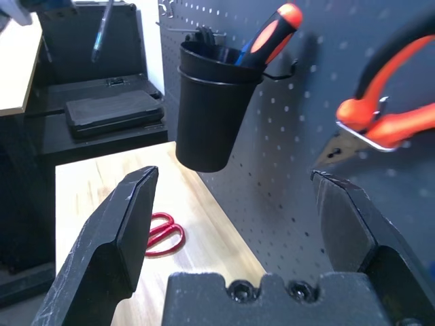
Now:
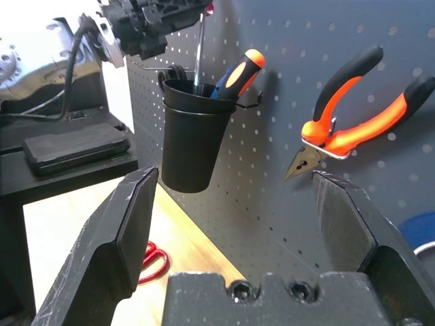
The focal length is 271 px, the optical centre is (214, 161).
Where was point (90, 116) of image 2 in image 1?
[128, 82]
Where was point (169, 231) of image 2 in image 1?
[189, 206]
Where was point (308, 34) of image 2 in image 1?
out of view
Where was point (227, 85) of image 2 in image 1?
[253, 50]
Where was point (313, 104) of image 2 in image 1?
[357, 77]
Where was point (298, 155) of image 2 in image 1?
[331, 141]
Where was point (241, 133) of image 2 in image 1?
[270, 109]
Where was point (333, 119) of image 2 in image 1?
[382, 99]
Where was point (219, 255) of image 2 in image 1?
[238, 237]
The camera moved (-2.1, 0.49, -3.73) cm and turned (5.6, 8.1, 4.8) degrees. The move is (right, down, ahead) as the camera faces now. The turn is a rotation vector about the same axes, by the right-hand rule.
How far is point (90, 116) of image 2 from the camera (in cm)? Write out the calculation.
In image 1: (128, 82)
Lens distortion: small
Corrected for the turn = (128, 82) rotated by (-5.6, -8.1, -4.8) degrees = (81, 116)
Shift in x = 81 - 90 = -9 px, too small to triangulate
Estimated depth ≈ 133.5 cm
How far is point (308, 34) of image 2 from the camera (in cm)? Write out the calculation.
In image 1: out of view, so can't triangulate
Estimated depth ≈ 25.1 cm
